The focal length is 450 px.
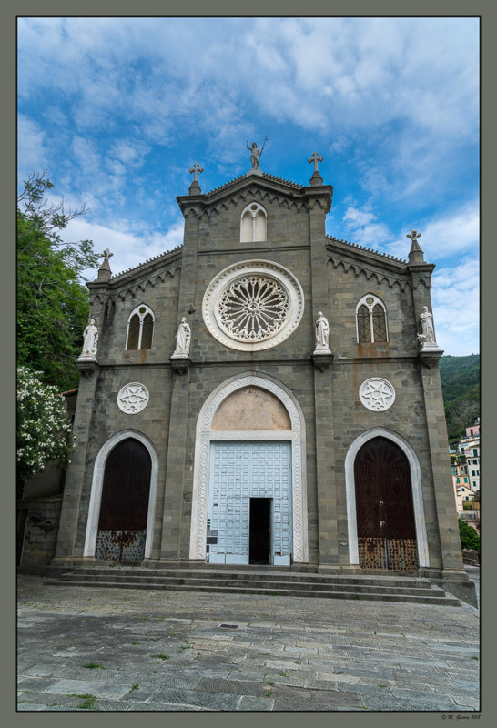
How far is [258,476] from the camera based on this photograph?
1761 cm

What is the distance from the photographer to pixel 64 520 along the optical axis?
688 inches

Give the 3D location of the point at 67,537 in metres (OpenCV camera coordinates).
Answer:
(-6.88, 6.60, 17.25)

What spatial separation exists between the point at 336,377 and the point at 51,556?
13.0 m

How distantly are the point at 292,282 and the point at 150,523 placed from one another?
11485 mm

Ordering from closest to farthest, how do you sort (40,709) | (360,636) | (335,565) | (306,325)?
(40,709)
(360,636)
(335,565)
(306,325)

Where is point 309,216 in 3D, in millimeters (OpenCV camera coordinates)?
(2755, -6732, 20625)

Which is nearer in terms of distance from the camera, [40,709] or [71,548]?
[40,709]

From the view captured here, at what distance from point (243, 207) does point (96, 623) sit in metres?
17.7

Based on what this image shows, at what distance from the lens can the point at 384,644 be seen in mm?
8680

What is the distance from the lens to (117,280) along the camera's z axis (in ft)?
68.7

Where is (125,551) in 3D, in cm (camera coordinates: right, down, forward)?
(-472, 717, 1736)

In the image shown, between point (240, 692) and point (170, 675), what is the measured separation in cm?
119

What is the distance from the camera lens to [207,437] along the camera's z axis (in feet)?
59.5

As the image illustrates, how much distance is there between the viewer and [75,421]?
18.8 m

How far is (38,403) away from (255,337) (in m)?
8.75

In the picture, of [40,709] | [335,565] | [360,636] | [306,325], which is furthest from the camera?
[306,325]

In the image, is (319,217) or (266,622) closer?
(266,622)

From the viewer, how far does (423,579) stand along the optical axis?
1487 cm

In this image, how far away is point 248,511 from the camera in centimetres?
1727

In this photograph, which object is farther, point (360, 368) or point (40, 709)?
point (360, 368)

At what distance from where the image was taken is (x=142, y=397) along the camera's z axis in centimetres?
1897

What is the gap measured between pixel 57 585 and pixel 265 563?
7.65 meters
